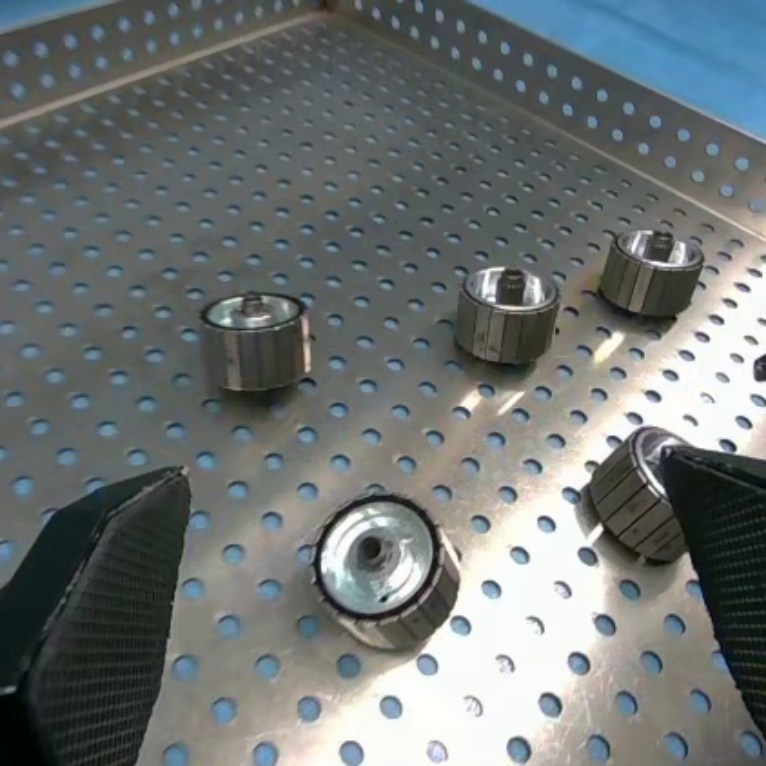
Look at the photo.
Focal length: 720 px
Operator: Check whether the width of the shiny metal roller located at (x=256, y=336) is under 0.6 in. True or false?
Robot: False
